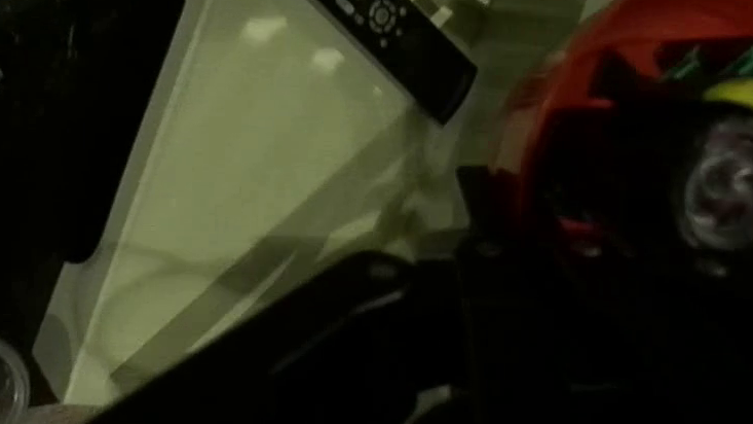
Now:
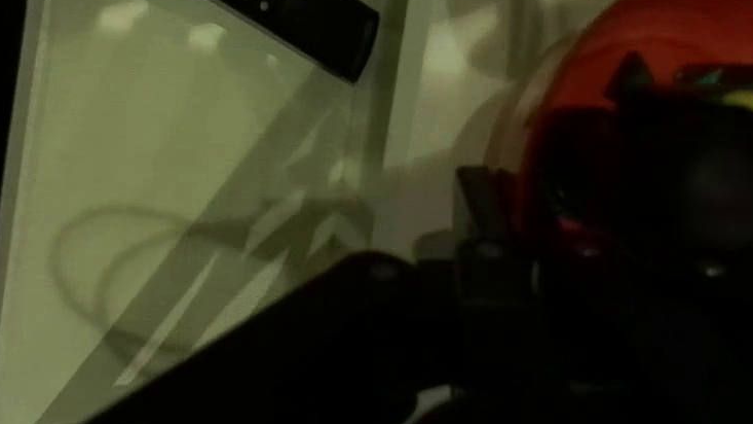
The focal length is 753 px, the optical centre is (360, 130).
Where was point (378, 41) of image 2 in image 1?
[472, 94]
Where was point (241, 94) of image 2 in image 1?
[344, 116]
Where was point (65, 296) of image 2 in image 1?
[161, 263]
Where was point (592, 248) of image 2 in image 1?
on the gripper
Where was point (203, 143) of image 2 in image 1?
[303, 153]
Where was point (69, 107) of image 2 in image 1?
[202, 98]
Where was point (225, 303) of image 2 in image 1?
hidden
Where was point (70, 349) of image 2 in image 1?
[155, 311]
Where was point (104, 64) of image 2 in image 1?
[238, 66]
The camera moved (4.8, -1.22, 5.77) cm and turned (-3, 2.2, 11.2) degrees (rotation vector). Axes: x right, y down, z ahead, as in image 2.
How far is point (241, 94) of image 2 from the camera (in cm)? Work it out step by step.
Match in image 1: (344, 116)
Lens distortion: small
With the camera's turn undone = (344, 116) rotated by (3, -2.2, -11.2) degrees = (309, 83)
Parallax in x = 309 − 241 = 68 px
Pixels from centre = 309 − 360 = -51 px
Depth = (focal length × move right − pixels from centre × move ahead) ÷ parallax = (753 × 4.8 − (-51) × 5.77) ÷ 68 = (3614.4 − (-294.27)) ÷ 68 = 3908.67 ÷ 68 = 57.5 cm
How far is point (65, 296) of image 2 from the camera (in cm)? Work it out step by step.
Match in image 1: (161, 263)
Lens distortion: small
With the camera's turn undone = (161, 263) rotated by (3, -2.2, -11.2) degrees = (158, 263)
Parallax in x = 158 − 65 = 93 px
Pixels from centre = 158 − 360 = -202 px
Depth = (focal length × move right − pixels from centre × move ahead) ÷ parallax = (753 × 4.8 − (-202) × 5.77) ÷ 93 = (3614.4 − (-1165.54)) ÷ 93 = 4779.94 ÷ 93 = 51.4 cm
